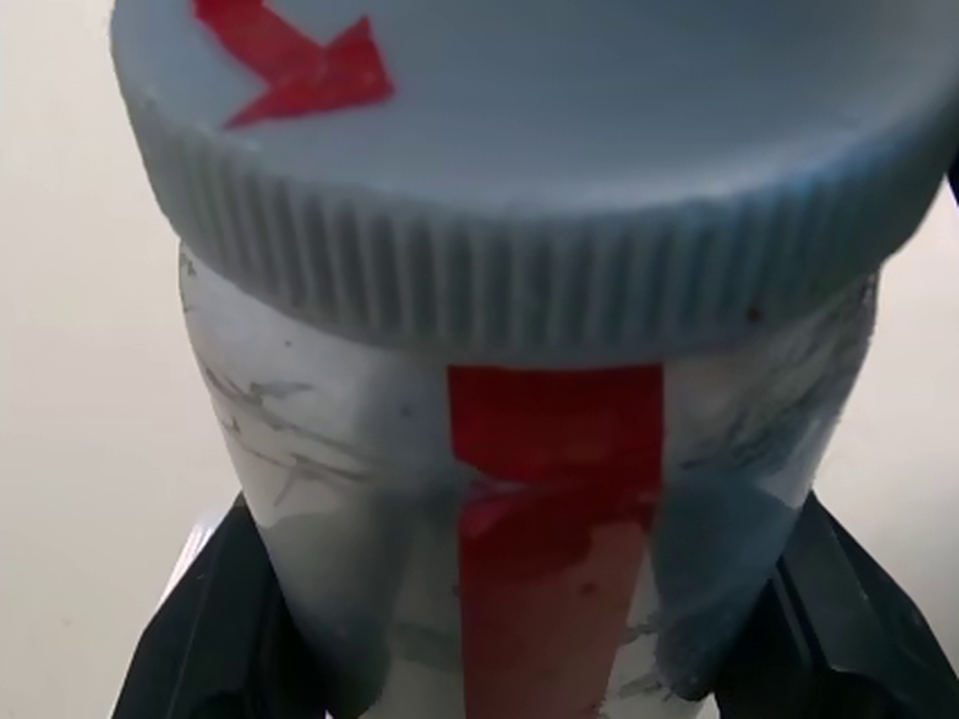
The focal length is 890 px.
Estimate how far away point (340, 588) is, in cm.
7.6
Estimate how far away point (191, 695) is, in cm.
7.8
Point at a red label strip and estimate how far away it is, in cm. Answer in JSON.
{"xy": [555, 548], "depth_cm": 6.5}
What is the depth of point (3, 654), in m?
0.253
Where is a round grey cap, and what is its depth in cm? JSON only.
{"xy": [489, 127], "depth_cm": 4.8}
